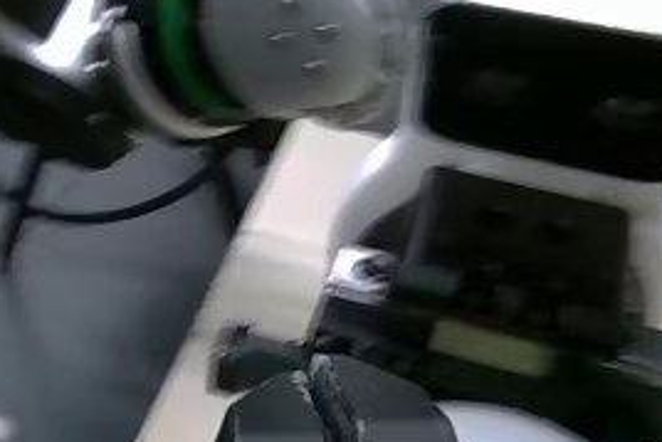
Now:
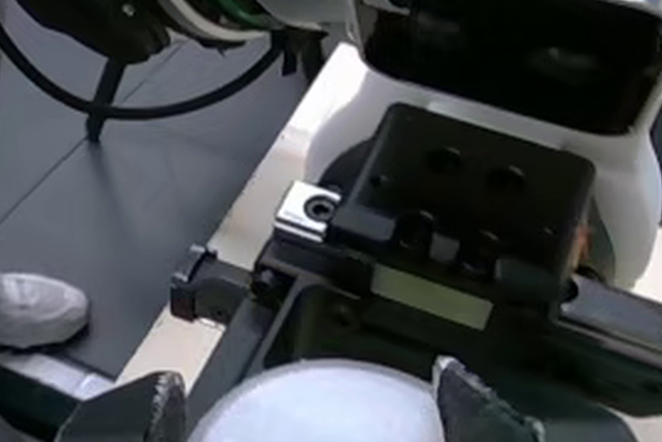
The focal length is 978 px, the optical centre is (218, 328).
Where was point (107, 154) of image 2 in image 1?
[18, 282]
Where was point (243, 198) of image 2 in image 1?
[208, 308]
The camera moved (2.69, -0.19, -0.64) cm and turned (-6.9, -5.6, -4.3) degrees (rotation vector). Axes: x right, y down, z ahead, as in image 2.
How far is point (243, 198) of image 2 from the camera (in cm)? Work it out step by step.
In image 1: (208, 308)
Lens distortion: small
Corrected for the turn = (208, 308) rotated by (6.9, 5.6, 4.3) degrees = (310, 192)
Shift in x = 310 - 243 = 67 px
Pixels from centre = 310 - 218 = 92 px
Depth = (focal length · move right - pixels from centre · move ahead) / shift = (978 · 2.69 - 92 · (-0.64)) / 67 = (2630.82 - (-58.88)) / 67 = 2689.7 / 67 = 40.1 cm
